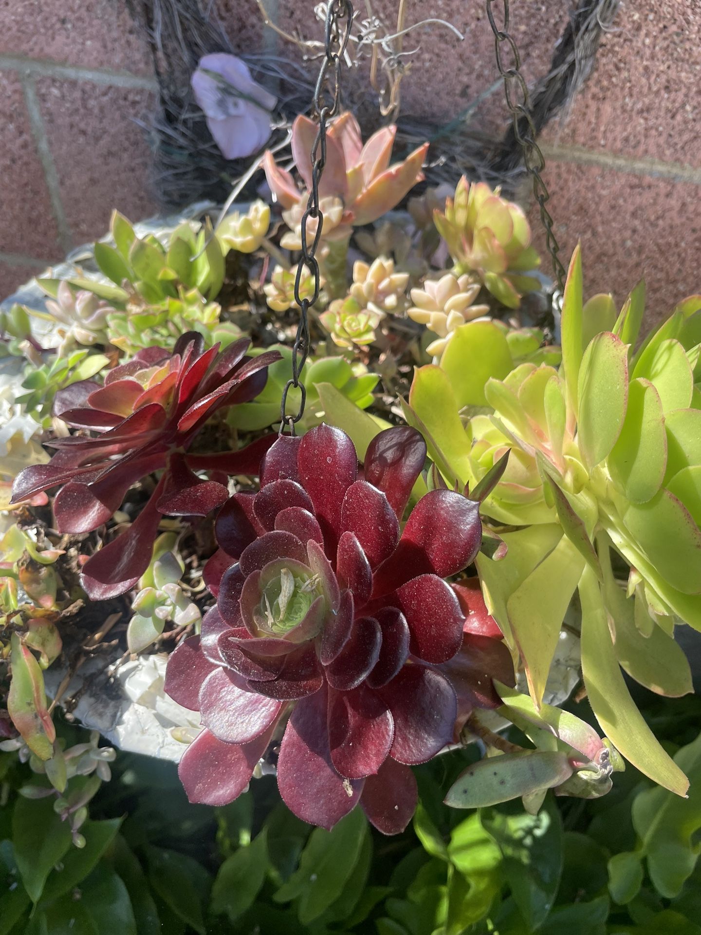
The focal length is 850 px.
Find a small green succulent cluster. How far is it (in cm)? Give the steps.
Position in the image: (160, 597)
Opposite edges: (140, 652), (174, 536)
Apparent size = sqrt((174 - 140)^2 + (652 - 536)^2) = 121 px
Actual size ≈ 5.7 cm
Distance from the camera = focal length * actual size / apparent size = 850 * 5.7 / 121 = 40.0 cm
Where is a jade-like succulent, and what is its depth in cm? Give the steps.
Position in the image: (489, 240)
Opposite edges: (455, 189), (523, 292)
Apparent size = sqrt((523 - 455)^2 + (292 - 189)^2) = 123 px
Actual size ≈ 7.1 cm
Distance from the camera = focal length * actual size / apparent size = 850 * 7.1 / 123 = 49.1 cm
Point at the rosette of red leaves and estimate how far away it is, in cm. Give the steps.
Position in the image: (331, 629)
Opposite edges: (292, 809), (381, 433)
Apparent size = sqrt((381 - 292)^2 + (809 - 433)^2) = 386 px
Actual size ≈ 14.5 cm
Distance from the camera = focal length * actual size / apparent size = 850 * 14.5 / 386 = 31.9 cm
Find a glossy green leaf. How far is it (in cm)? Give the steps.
Position in the image: (619, 694)
Opposite edges: (581, 576), (680, 794)
Apparent size = sqrt((680 - 581)^2 + (794 - 576)^2) = 239 px
Actual size ≈ 9.9 cm
Distance from the camera = focal length * actual size / apparent size = 850 * 9.9 / 239 = 35.2 cm
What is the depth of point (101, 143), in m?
0.709
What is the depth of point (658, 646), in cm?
38.4
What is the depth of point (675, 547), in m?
0.331
